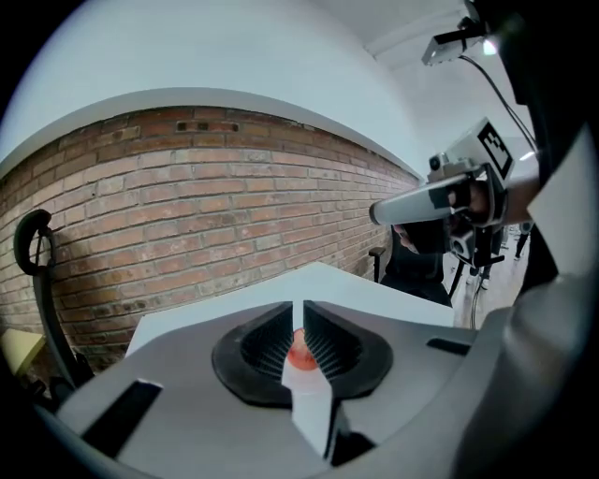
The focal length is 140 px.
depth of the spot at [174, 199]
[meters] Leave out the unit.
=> 0.343
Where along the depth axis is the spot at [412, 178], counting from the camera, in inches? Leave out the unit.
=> 69.8
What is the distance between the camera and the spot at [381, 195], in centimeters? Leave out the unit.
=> 110.3
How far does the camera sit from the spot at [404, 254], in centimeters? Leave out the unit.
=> 101.2
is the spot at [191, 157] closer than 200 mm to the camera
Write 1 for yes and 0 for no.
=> 0
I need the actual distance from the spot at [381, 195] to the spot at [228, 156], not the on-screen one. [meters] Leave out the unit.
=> 1.174
